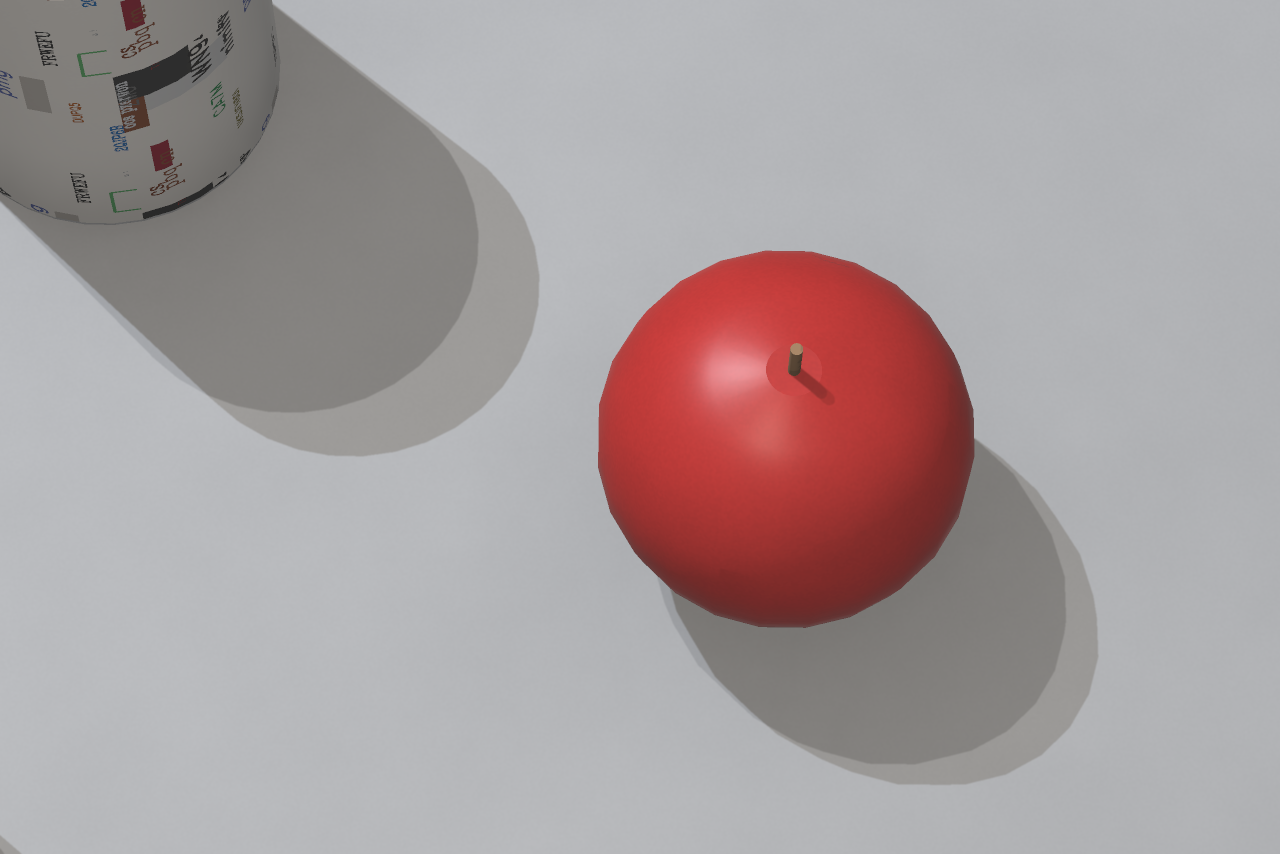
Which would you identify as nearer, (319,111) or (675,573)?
(675,573)

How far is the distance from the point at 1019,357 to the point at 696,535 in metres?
0.108

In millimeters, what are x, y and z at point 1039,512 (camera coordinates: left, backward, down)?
(-84, -875, 18)

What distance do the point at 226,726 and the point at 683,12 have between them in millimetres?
192

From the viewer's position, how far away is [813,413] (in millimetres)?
808

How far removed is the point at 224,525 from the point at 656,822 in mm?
111

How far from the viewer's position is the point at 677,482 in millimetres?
813

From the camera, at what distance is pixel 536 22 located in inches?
36.15

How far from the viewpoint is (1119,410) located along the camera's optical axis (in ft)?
2.903

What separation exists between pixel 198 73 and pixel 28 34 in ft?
0.150

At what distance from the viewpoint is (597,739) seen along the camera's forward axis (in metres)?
0.855

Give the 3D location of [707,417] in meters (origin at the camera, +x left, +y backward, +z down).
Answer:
(-0.013, -0.810, -0.002)

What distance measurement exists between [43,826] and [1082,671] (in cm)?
21.6

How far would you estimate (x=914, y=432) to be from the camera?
0.814 meters

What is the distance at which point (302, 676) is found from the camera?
0.859 metres

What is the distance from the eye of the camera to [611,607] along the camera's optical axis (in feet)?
2.840

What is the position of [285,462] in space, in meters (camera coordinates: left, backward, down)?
(0.075, -0.877, 0.007)

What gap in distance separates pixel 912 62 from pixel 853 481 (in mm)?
142

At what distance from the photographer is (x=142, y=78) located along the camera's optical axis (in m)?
0.836
